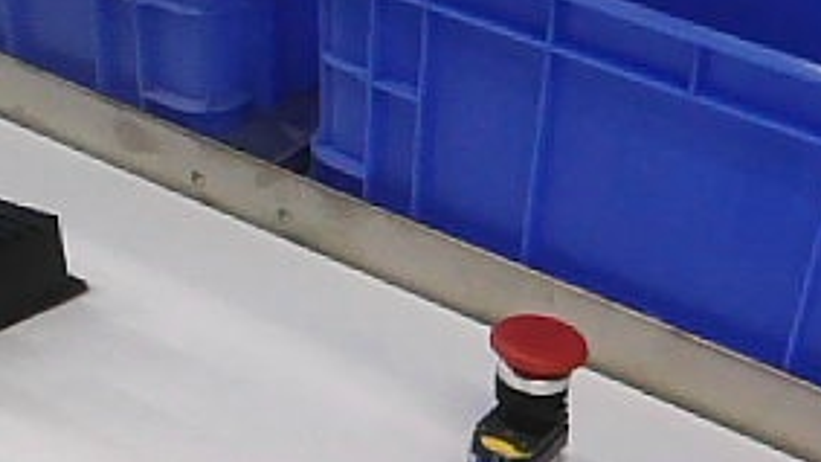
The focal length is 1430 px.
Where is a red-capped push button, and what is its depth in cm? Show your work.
Location: (538, 347)
Edges: (490, 340), (588, 354)
Size in the image = √((588 - 490)² + (354 - 340)²) = 99 px
Actual size ≈ 3.8 cm
Depth = focal length · actual size / size in the image = 1430 · 3.8 / 99 = 54.9 cm
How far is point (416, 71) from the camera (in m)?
0.671
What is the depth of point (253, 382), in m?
0.622
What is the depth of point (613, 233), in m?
0.660
